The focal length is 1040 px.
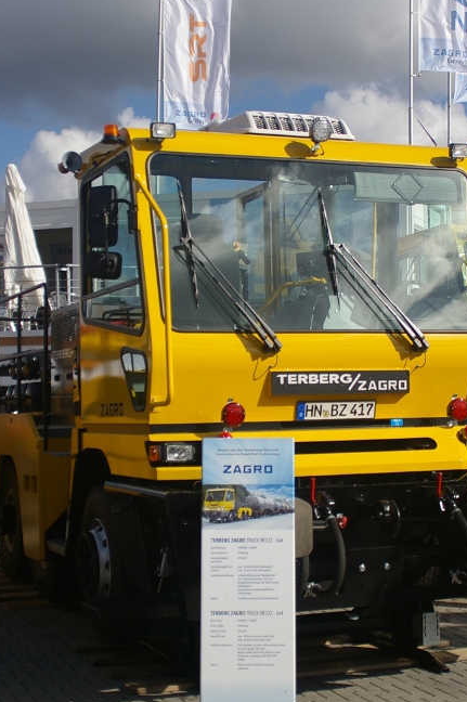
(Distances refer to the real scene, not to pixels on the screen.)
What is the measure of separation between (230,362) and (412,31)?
1158 cm

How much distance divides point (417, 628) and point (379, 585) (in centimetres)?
88

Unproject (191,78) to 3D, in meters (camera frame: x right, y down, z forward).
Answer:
(-0.70, -4.51, 17.30)

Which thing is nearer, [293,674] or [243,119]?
[293,674]

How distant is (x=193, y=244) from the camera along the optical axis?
20.7 feet

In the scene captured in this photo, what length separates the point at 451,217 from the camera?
7051 millimetres

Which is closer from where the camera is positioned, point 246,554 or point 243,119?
point 246,554

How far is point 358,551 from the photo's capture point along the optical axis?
21.2ft

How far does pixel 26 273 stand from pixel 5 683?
12.5 m

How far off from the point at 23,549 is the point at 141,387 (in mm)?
4032

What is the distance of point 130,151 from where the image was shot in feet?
21.0

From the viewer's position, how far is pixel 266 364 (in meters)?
6.16

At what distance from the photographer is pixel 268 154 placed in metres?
6.67

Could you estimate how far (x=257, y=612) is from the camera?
5.28m

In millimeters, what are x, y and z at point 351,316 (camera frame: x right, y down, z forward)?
(737, -213, 6499)

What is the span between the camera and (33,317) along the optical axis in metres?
10.3

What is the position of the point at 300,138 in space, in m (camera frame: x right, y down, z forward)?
(0.44, -1.40, 6.87)

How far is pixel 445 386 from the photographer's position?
6.63 metres

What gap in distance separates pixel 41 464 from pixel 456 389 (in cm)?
345

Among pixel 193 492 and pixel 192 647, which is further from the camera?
pixel 192 647

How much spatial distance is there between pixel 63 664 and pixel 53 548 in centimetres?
96
